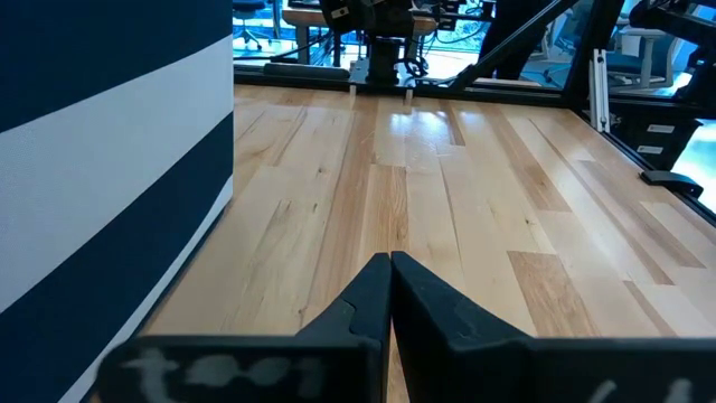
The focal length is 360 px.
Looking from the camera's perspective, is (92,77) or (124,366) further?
(92,77)

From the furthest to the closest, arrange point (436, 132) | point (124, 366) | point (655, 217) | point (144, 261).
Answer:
point (436, 132) > point (655, 217) > point (144, 261) > point (124, 366)

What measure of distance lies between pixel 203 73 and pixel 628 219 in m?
0.436

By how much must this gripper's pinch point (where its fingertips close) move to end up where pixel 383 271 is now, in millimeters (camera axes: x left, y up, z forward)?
(5, 3, -21)

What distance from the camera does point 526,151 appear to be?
0.524 m

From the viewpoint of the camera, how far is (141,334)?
238mm

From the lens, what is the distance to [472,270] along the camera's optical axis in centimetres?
31.7

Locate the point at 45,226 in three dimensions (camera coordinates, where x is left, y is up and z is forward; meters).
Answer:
(0.123, -0.008, 0.139)

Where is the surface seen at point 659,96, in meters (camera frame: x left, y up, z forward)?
(-0.601, 0.218, 0.720)

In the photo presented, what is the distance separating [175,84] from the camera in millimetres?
215

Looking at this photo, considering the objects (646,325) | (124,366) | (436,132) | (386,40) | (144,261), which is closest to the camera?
(124,366)

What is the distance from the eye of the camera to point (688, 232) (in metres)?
0.375

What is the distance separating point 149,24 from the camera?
179mm

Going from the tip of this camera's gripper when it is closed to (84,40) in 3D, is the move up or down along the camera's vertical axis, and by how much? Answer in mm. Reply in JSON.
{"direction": "up", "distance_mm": 83}

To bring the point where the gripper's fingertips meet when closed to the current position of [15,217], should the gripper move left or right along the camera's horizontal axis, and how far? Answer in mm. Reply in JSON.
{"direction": "left", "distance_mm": 131}

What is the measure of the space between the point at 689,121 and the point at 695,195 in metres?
0.367

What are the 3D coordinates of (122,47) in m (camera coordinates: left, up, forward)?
(0.108, 0.071, 0.162)

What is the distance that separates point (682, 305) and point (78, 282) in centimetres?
41.6

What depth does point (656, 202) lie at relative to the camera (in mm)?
425

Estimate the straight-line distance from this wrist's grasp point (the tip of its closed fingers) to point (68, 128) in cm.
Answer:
13.5

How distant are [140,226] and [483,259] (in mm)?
269

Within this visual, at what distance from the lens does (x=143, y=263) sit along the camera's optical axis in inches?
8.68

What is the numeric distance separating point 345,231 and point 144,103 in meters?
0.204

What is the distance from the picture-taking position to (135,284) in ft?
0.710

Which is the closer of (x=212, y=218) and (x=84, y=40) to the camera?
(x=84, y=40)

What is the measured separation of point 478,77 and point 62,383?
730mm

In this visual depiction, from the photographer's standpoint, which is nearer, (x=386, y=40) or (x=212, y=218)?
(x=212, y=218)
